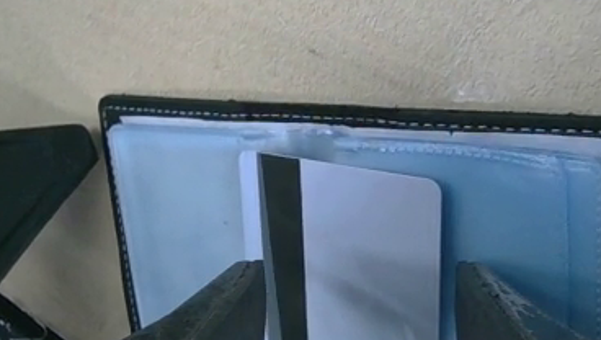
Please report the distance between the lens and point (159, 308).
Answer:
Approximately 21.3 centimeters.
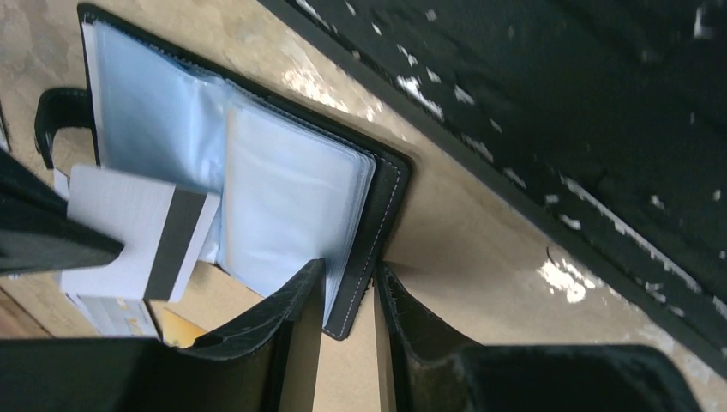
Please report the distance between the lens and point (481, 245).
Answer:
Approximately 12.8 centimeters.
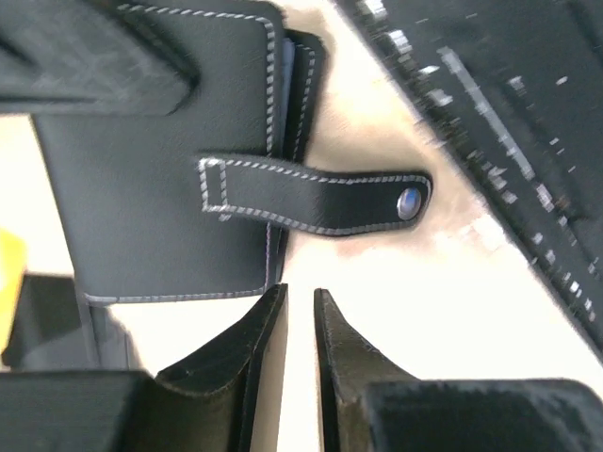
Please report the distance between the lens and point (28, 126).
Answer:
Approximately 18.0 centimeters.
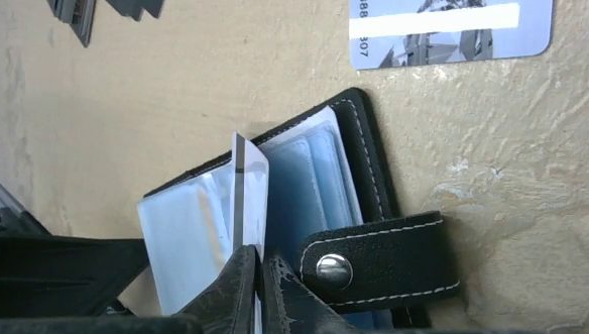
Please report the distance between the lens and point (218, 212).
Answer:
Approximately 18.5 centimeters.
